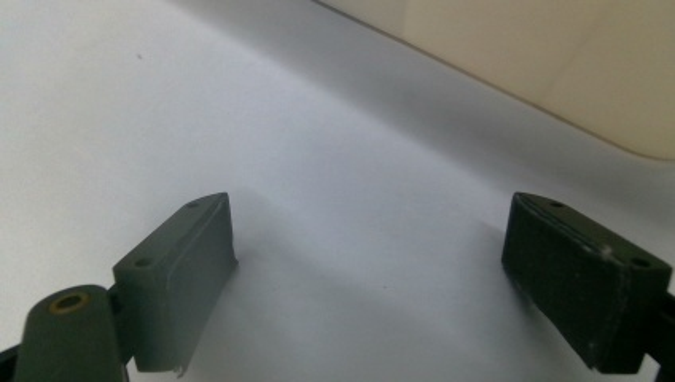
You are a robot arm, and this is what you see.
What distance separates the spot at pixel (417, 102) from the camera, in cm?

12.5 centimetres.

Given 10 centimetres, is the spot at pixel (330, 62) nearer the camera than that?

No.

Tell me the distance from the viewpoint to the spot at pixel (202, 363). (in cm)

8.7 centimetres.

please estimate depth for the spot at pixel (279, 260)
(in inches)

3.9 inches.

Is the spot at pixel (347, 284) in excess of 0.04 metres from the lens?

Yes.

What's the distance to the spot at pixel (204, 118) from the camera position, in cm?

12.4 centimetres.

